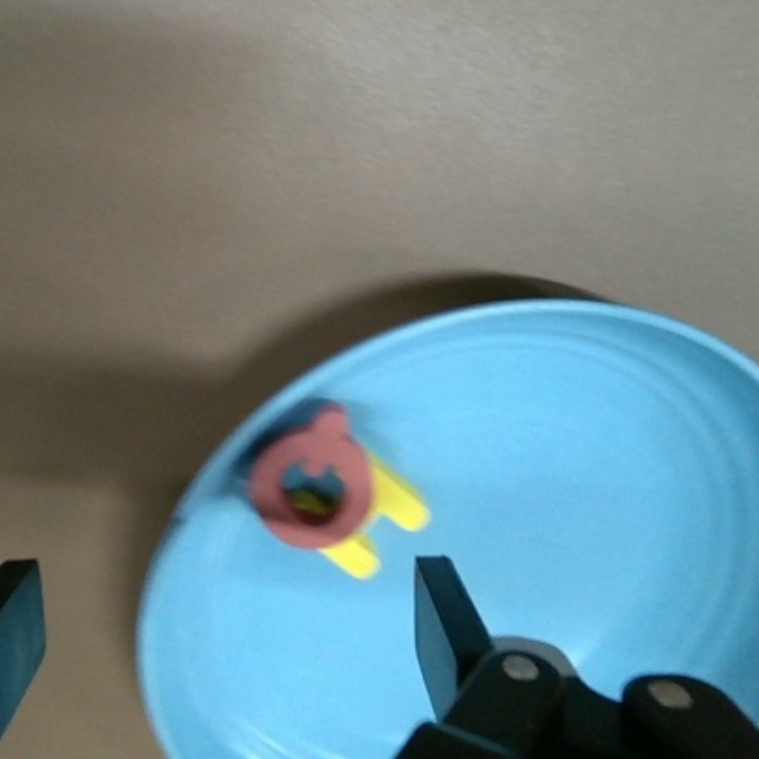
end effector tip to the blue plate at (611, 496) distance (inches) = 4.8
